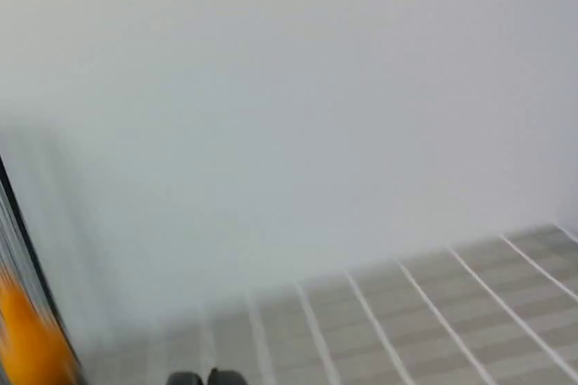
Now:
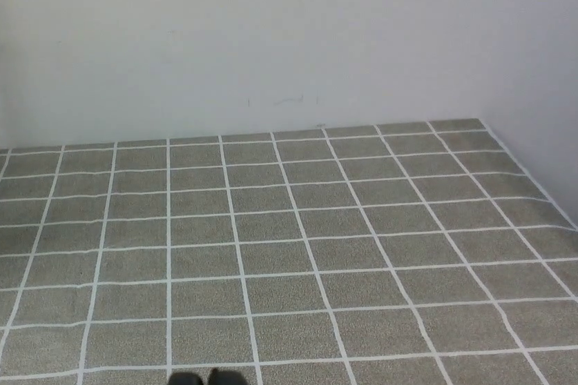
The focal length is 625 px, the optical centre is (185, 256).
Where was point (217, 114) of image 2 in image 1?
[290, 264]
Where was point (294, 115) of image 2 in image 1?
[365, 252]
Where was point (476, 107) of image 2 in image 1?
[547, 210]
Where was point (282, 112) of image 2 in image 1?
[352, 251]
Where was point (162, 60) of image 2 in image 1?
[230, 226]
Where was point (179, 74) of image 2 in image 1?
[248, 235]
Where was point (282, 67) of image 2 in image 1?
[344, 211]
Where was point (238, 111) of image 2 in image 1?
[310, 257]
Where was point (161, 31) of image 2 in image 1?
[225, 202]
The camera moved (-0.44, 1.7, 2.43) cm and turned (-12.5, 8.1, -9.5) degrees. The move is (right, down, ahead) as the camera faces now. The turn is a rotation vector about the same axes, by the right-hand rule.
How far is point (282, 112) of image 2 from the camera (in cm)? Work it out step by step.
Match in image 1: (352, 251)
Lens distortion: small
Without the rotation = (352, 251) rotated by (12.5, -8.1, 9.5) degrees = (273, 135)
Shift in y = 135 - 112 = 23 px
Pixels from centre = 135 - 256 = -121 px
Depth = (focal length * move down - pixels from centre * move ahead) / shift = (625 * 1.7 - (-121) * 2.43) / 23 = (1062.5 - (-294.03)) / 23 = 1356.53 / 23 = 59.0 cm
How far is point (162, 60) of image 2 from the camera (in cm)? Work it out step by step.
Match in image 1: (230, 226)
Lens distortion: small
Without the rotation = (230, 226) rotated by (12.5, -8.1, 9.5) degrees = (158, 87)
Shift in y = 87 - 60 = 27 px
Pixels from centre = 87 - 256 = -169 px
Depth = (focal length * move down - pixels from centre * move ahead) / shift = (625 * 1.7 - (-169) * 2.43) / 27 = (1062.5 - (-410.67)) / 27 = 1473.17 / 27 = 54.6 cm
